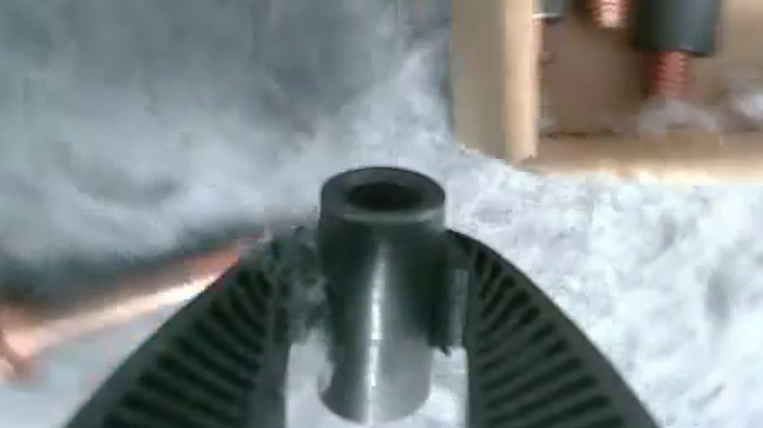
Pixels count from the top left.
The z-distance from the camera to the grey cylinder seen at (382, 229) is 11 cm.
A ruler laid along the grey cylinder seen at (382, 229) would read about 4 cm.
